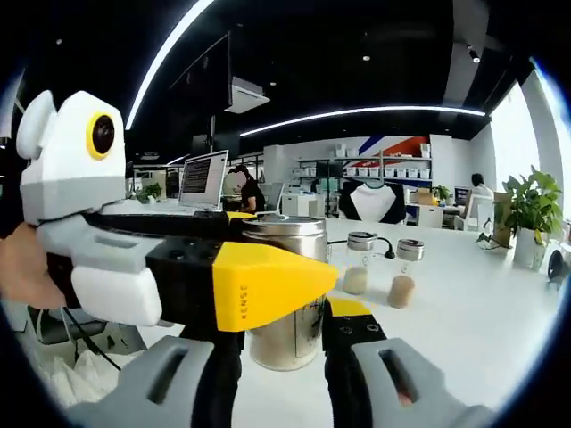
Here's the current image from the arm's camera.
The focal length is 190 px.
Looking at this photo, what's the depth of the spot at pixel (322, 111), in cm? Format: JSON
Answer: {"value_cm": 383.5}
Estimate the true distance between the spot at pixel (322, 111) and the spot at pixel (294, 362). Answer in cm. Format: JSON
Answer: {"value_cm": 457.5}
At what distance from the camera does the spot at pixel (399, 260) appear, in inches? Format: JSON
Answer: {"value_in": 10.8}
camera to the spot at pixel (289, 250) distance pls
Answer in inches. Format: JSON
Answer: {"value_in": 3.0}
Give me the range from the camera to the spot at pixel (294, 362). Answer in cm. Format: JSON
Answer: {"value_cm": 8.4}
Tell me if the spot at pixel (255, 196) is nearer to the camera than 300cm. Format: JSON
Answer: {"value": true}
